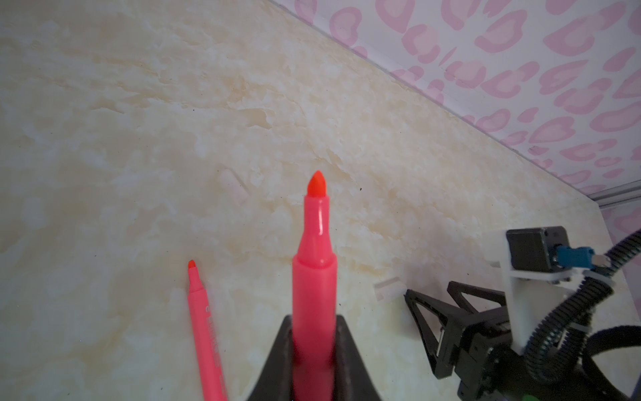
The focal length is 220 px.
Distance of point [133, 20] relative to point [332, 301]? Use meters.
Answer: 0.379 metres
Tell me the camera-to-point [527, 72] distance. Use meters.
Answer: 0.410 metres
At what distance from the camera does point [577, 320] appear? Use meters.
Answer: 0.156 metres
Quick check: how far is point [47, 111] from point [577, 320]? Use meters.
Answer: 0.457 metres
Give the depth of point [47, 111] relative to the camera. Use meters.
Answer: 0.206 metres
